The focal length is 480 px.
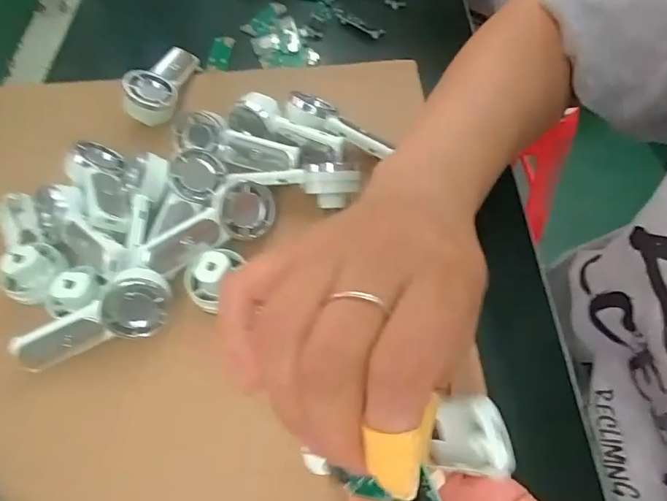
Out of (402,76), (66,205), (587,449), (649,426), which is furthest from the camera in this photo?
(402,76)

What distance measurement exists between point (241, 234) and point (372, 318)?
20.2 centimetres

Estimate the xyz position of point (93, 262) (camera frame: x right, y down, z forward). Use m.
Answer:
(-0.153, 0.008, 0.305)

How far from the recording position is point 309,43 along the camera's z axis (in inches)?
17.76

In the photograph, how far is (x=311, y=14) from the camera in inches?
18.40

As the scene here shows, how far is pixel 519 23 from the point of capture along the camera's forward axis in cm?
29.6

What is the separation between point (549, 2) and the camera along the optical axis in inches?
10.96

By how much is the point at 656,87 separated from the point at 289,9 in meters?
0.347

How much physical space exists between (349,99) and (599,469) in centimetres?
33.1

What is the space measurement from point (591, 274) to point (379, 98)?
9.44 inches

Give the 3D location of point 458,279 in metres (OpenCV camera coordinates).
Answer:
(0.038, 0.009, 0.144)

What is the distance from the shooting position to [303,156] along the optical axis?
0.362 metres

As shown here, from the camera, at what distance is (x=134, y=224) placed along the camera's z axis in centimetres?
31.8

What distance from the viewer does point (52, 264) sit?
319 millimetres

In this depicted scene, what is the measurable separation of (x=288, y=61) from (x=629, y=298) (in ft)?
1.108

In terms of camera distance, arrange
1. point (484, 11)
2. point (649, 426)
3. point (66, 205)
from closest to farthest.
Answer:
point (649, 426) < point (66, 205) < point (484, 11)

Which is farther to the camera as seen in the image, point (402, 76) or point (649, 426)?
point (402, 76)

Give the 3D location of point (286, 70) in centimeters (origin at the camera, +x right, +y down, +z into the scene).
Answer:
(-4.2, -16.2, 43.0)

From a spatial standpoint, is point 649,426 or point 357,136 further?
point 357,136

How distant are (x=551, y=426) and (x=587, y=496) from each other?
38 mm

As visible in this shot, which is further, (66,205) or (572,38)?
(66,205)

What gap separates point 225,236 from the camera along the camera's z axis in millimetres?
318

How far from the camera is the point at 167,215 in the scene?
337mm
